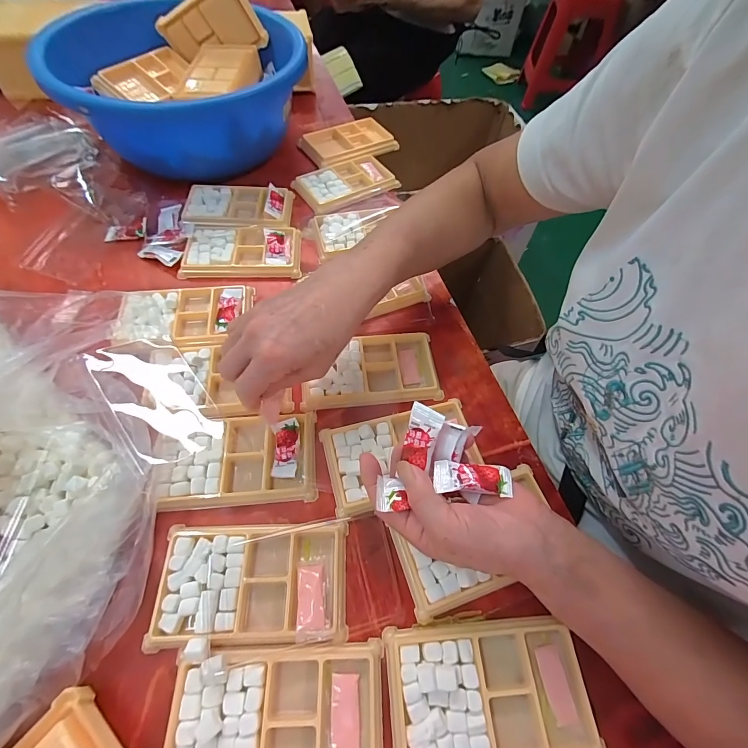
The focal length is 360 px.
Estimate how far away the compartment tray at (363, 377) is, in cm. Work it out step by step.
Opposite edges: (301, 387), (437, 375)
True size ≈ 13.9 cm
Size in pixels = √((437 − 301)² + (387 − 375)²) = 137 px
Distance from the camera = focal length × true size / size in pixels = 360 × 13.9 / 137 = 36.5 cm
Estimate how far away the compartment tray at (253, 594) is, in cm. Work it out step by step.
Opposite edges: (157, 592), (345, 585)
True size ≈ 14.0 cm
Size in pixels = √((345 − 157)² + (592 − 585)²) = 188 px
Distance from the camera = focal length × true size / size in pixels = 360 × 14.0 / 188 = 26.8 cm
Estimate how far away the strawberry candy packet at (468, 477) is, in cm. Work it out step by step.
Opposite edges: (432, 477), (512, 482)
True size ≈ 5.8 cm
Size in pixels = √((512 − 432)² + (482 − 477)²) = 80 px
Distance from the camera = focal length × true size / size in pixels = 360 × 5.8 / 80 = 26.1 cm
